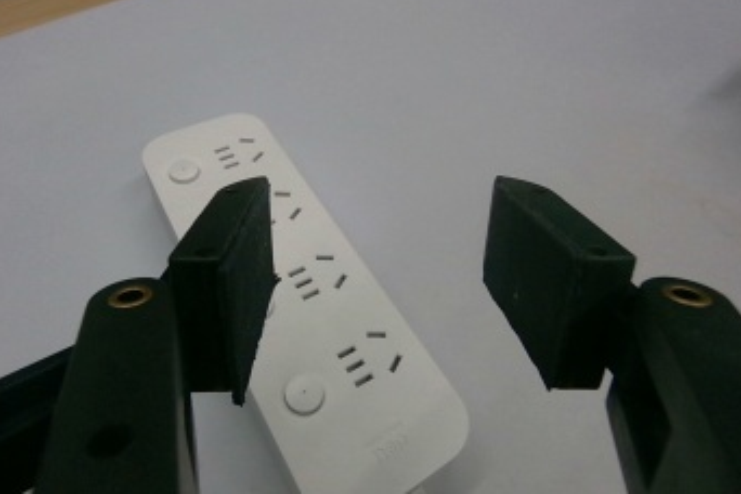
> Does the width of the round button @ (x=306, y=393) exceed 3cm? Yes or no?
No.
